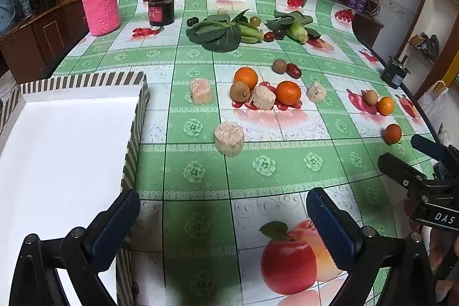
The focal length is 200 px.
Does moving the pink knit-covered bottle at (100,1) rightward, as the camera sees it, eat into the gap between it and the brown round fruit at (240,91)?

Yes

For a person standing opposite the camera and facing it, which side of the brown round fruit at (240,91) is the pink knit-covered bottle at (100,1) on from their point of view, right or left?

Right

